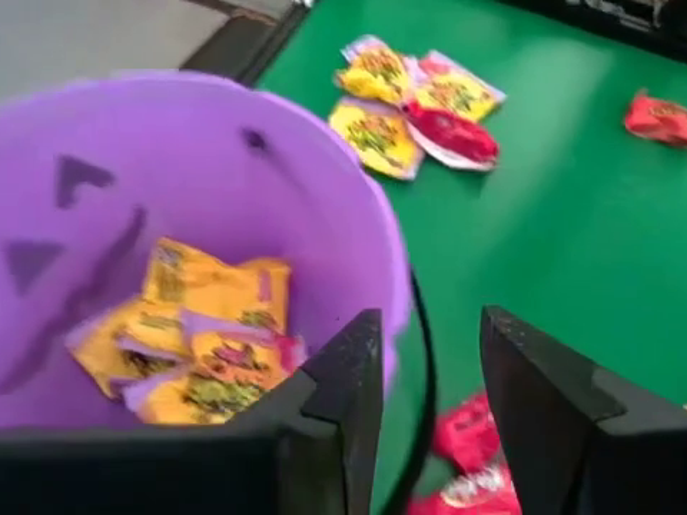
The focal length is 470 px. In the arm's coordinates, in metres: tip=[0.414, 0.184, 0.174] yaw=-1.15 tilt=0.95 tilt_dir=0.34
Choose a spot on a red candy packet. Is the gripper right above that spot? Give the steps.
Red candy packet: at (660, 120)
Where the gripper would land: (367, 464)
Offset right in the picture ≈ 0.250 m
Offset up in the picture ≈ 0.277 m
Picture right, in the arm's axes = (cos(yaw), sin(yaw)) = (cos(-1.15), sin(-1.15)) = (0.408, -0.913)
Picture up, in the arm's axes = (-sin(yaw), cos(yaw)) = (0.913, 0.408)
Move = offset right * picture right + offset up * picture up = 0.250 * (0.408, -0.913) + 0.277 * (0.913, 0.408) = (0.355, -0.115) m
Goal = tip + move = (0.414, 0.184) + (0.355, -0.115) = (0.769, 0.069) m
Distance to move = sqrt(0.355^2 + (-0.115)^2) = 0.373 m
Lined up (within 0.02 m)? 0.373 >= 0.02, so no
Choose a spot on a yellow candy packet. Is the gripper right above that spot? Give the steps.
Yellow candy packet: at (371, 126)
Where the gripper would land: (367, 464)
Offset right in the picture ≈ -0.003 m
Offset up in the picture ≈ 0.240 m
Picture right, in the arm's axes = (cos(yaw), sin(yaw)) = (cos(-1.15), sin(-1.15)) = (0.408, -0.913)
Picture up, in the arm's axes = (-sin(yaw), cos(yaw)) = (0.913, 0.408)
Move = offset right * picture right + offset up * picture up = -0.003 * (0.408, -0.913) + 0.240 * (0.913, 0.408) = (0.218, 0.101) m
Goal = tip + move = (0.414, 0.184) + (0.218, 0.101) = (0.632, 0.285) m
Distance to move = sqrt(0.218^2 + 0.101^2) = 0.240 m
Lined up (within 0.02 m)? 0.240 >= 0.02, so no
